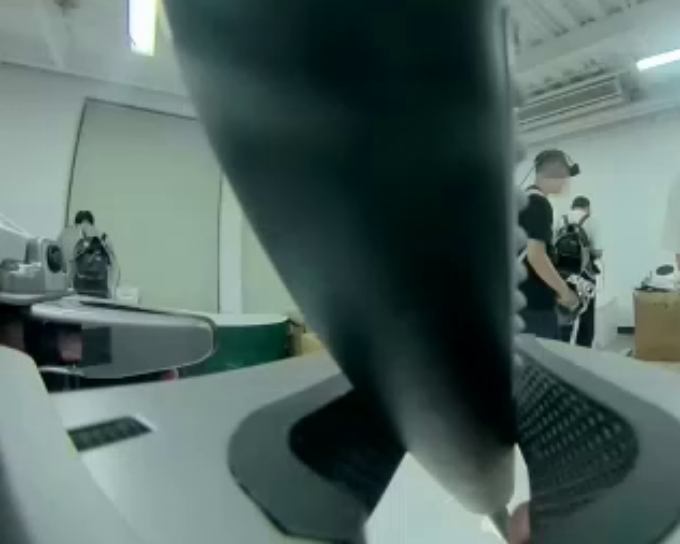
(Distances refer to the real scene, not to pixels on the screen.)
[request] Please estimate how far the spot at column 190, row 241 lies from the spot at column 659, row 228.
[reply] 5.38 m
[request] Could you estimate how far the spot at column 659, row 228 is from the camera?
[reply] 2.45 m
[request] Along the viewing direction, how far away is the spot at column 211, row 267?
[reply] 4.05 m
[request] Tell which is farther away: the spot at column 661, row 209 or the spot at column 616, row 310.
[reply] The spot at column 616, row 310
[request] Taking depth into account, what's the distance between the spot at column 670, row 123 and the spot at column 668, row 267?
[reply] 1.75 m
